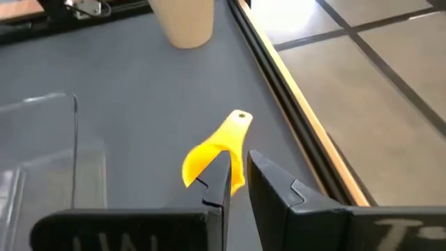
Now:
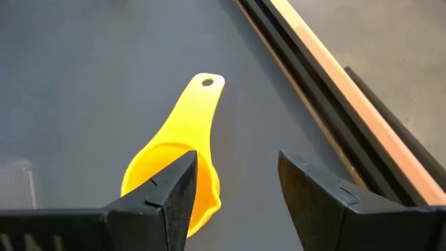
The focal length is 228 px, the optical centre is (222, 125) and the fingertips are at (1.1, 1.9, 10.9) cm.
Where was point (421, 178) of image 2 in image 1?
[354, 187]
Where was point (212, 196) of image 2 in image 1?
[239, 177]
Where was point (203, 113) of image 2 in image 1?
[239, 132]
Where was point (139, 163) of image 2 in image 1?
[196, 154]
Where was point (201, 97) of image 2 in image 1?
[238, 123]
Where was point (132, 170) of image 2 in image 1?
[191, 158]
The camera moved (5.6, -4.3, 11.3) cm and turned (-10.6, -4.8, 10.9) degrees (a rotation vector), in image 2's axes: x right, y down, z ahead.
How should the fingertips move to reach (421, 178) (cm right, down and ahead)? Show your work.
Same point in image 1: (354, 187)
Lens distortion: small
With the camera's turn undone = (354, 187) rotated by (10.6, 4.8, -10.9) degrees = (383, 117)
Disparity in y = 117 - 178 = -61 px
Pixels from centre = 117 - 125 = -8 px
Depth = (focal length * move down - pixels from centre * move ahead) / disparity = (228 * (-4.3) - (-8) * 11.3) / (-61) = (-980.4 - (-90.4)) / (-61) = -890 / (-61) = 14.6 cm
Right of the camera: about 13.0 cm
Down from the camera: about 3.4 cm
From the fingertips = (right, down, depth) - fingertips = (13.0, 3.4, 14.6) - (1.1, 1.9, 10.9) = (11.9, 1.5, 3.7) cm
Is that point where the fingertips would close? no
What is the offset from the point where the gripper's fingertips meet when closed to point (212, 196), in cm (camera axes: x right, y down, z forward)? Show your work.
Same point in image 1: (239, 177)
Lens distortion: small
With the camera's turn undone = (239, 177) rotated by (10.6, 4.8, -10.9) degrees = (263, 129)
Disparity in y = 129 - 196 = -67 px
Pixels from centre = 129 - 125 = 4 px
Depth = (focal length * move down - pixels from centre * move ahead) / disparity = (228 * (-4.3) - 4 * 11.3) / (-67) = (-980.4 - 45.2) / (-67) = -1025.6 / (-67) = 15.3 cm
Right of the camera = (x - centre x) * depth / focal length = (212 - 222) * 15.3 / 228 = -0.7 cm
Down from the camera = (y - centre y) * depth / focal length = (196 - 125) * 15.3 / 228 = 4.8 cm
From the fingertips = (right, down, depth) - fingertips = (-0.7, 4.8, 15.3) - (1.1, 1.9, 10.9) = (-1.8, 2.9, 4.4) cm
Is that point where the fingertips would close? no
